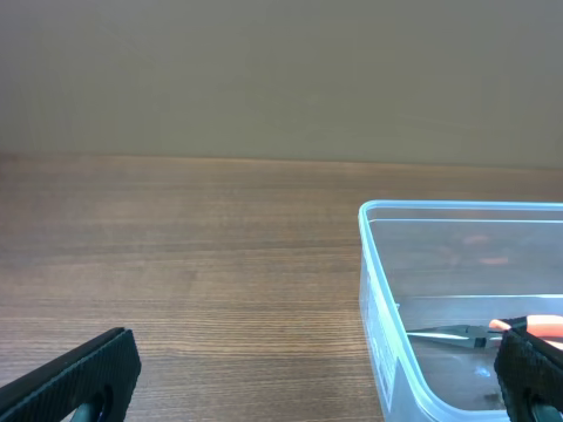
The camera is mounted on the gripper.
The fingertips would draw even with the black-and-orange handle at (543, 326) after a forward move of 17.1 cm.
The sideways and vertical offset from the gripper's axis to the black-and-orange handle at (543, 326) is 18.6 cm to the right and 15.2 cm down.
